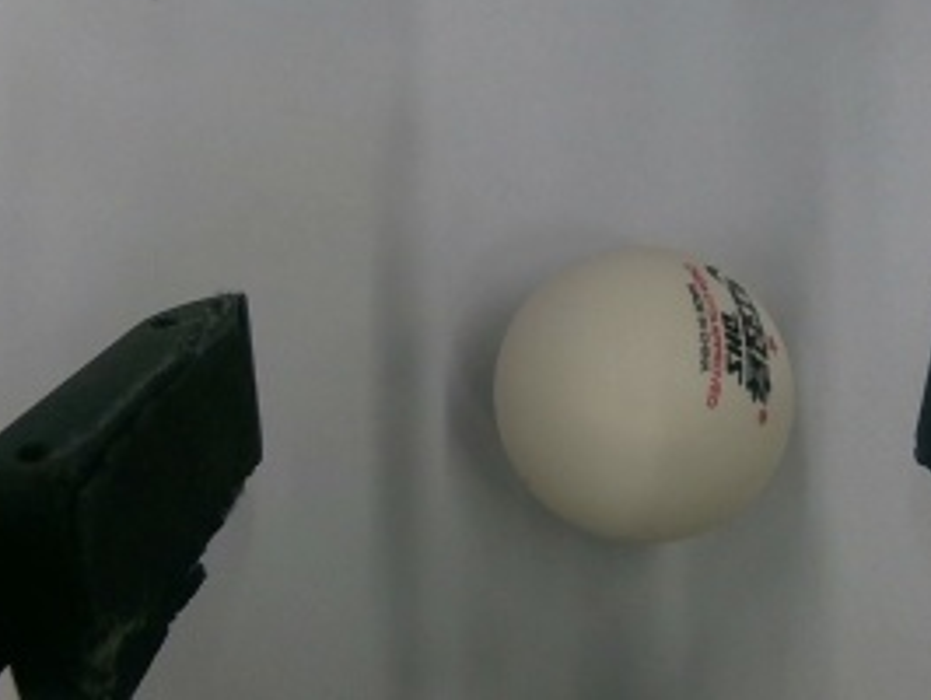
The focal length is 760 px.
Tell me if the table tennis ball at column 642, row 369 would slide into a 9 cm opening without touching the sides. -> yes
